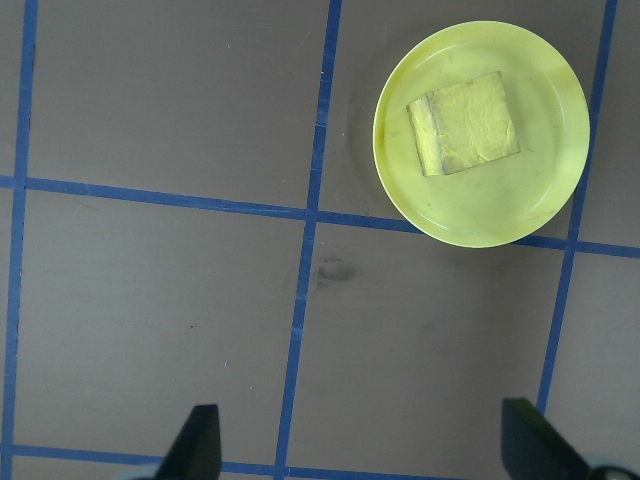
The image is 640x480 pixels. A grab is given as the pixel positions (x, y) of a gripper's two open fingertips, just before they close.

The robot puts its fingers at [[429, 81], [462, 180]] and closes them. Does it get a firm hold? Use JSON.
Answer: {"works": true}

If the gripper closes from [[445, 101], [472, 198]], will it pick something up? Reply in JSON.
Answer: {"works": false, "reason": "finger_hits_object"}

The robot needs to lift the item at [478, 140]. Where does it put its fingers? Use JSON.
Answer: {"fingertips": [[446, 78], [474, 175]]}

